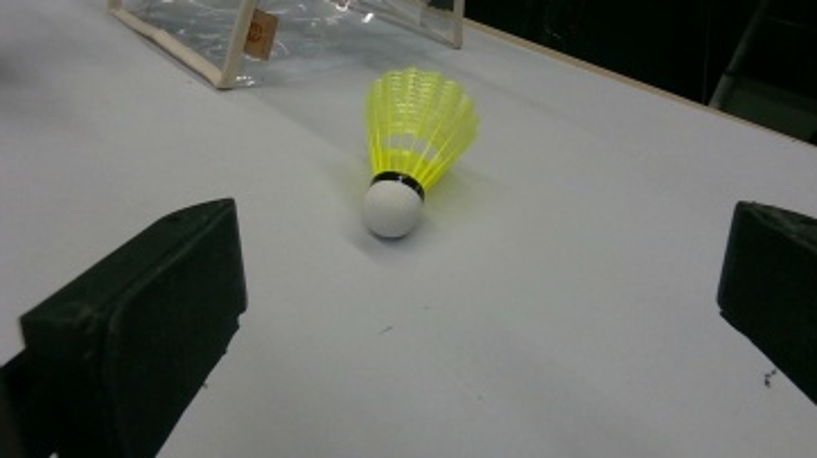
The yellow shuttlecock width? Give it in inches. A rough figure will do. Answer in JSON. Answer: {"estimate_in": 2}
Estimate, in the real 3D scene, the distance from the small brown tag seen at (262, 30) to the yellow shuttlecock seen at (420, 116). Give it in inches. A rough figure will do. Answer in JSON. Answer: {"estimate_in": 6}
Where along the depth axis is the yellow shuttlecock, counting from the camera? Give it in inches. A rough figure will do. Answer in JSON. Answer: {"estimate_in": 9}
